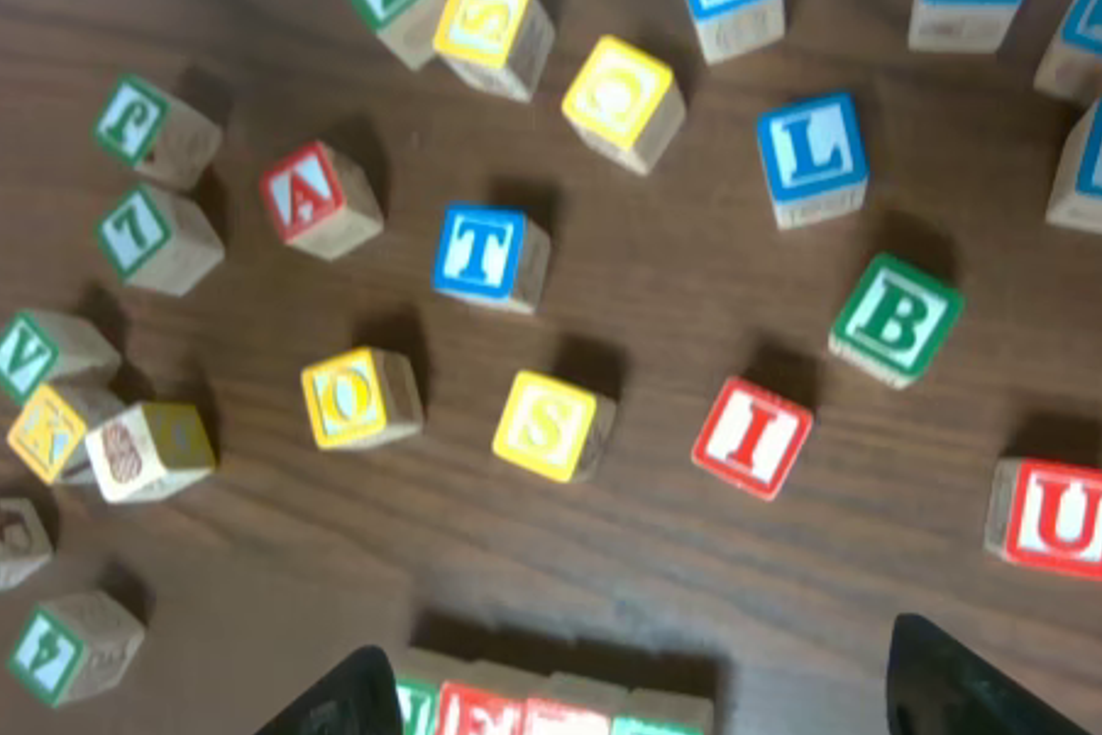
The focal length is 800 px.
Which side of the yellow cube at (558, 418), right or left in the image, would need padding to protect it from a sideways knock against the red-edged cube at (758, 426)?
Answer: Right
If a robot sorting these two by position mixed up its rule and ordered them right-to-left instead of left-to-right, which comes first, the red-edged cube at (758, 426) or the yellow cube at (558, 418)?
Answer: The red-edged cube
